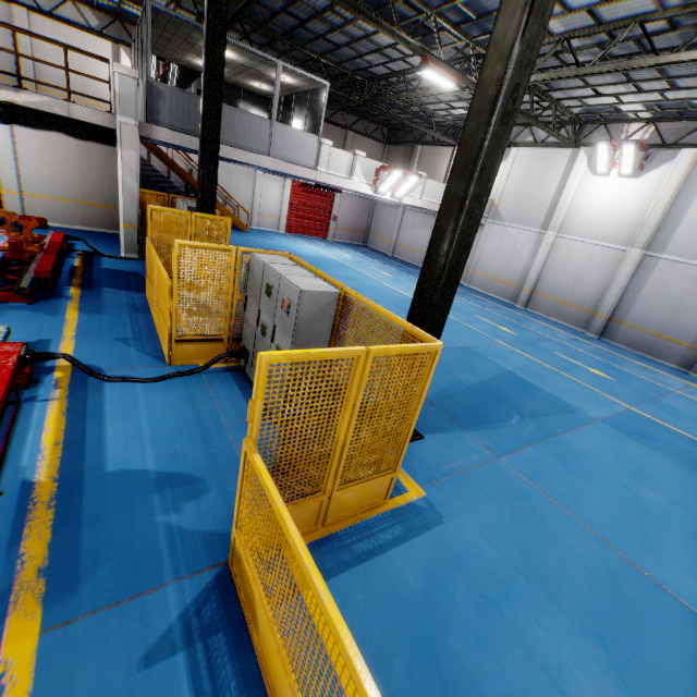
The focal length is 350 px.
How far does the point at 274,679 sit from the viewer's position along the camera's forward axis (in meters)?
2.51

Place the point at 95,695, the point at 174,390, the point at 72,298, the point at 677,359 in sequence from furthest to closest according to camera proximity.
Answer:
the point at 677,359 > the point at 72,298 > the point at 174,390 > the point at 95,695

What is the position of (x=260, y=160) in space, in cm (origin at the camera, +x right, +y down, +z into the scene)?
(-329, -706, 1309)

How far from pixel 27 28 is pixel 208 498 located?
24.4 meters

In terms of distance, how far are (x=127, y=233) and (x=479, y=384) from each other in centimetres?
1201

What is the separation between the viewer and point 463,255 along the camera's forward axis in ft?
15.5

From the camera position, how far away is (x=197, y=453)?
14.9 feet

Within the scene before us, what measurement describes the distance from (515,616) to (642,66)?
12597 millimetres

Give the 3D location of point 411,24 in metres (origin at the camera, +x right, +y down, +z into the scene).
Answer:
(2.13, -11.00, 11.84)

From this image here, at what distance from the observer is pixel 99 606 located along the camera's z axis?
2.83 m

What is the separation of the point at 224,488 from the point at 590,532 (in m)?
4.92

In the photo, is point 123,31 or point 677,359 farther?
point 123,31

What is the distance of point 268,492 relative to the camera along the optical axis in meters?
2.38

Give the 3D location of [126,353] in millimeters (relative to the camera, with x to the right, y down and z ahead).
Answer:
(-4054, 90, 6375)

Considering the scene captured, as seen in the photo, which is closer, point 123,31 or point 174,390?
point 174,390

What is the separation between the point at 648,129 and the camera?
14703mm

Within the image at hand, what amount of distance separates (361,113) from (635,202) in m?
18.8

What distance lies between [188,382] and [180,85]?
22119mm

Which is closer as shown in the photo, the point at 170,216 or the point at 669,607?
the point at 669,607

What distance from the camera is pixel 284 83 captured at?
47.0 ft

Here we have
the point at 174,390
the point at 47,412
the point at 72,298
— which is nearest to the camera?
the point at 47,412

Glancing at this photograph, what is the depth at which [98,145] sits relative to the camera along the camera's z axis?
13227mm

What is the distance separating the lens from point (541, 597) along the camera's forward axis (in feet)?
12.3
